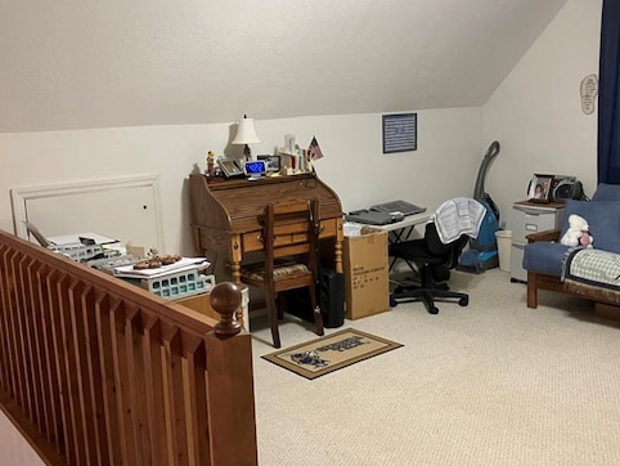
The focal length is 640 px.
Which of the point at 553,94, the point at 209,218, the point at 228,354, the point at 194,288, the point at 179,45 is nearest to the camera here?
the point at 228,354

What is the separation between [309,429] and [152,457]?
1424 mm

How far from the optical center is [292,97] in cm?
430

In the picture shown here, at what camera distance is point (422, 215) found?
16.2 ft

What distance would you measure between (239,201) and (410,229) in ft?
6.36

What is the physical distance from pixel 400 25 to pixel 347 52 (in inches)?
15.7

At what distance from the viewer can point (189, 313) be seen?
1.46m

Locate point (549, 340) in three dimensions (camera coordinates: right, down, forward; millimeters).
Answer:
(1486, 666, 4083)

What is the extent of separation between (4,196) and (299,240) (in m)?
1.78

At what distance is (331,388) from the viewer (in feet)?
11.3

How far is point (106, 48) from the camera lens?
3041mm

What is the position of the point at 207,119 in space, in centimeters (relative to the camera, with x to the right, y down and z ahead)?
(-65, -72, 401)

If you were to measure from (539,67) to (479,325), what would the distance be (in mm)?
2461

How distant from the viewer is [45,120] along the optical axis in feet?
10.6

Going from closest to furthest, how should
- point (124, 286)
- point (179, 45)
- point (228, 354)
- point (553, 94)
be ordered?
point (228, 354), point (124, 286), point (179, 45), point (553, 94)

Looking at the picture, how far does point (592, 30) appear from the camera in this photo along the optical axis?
5124mm

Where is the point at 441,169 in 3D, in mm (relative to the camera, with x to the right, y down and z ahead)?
(1173, -570, 5784)

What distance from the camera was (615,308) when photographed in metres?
4.39

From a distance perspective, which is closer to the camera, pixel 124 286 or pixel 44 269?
pixel 124 286

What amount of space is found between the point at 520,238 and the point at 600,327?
1226 mm

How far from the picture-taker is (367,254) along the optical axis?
4.49 meters

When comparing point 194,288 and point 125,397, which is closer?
point 125,397
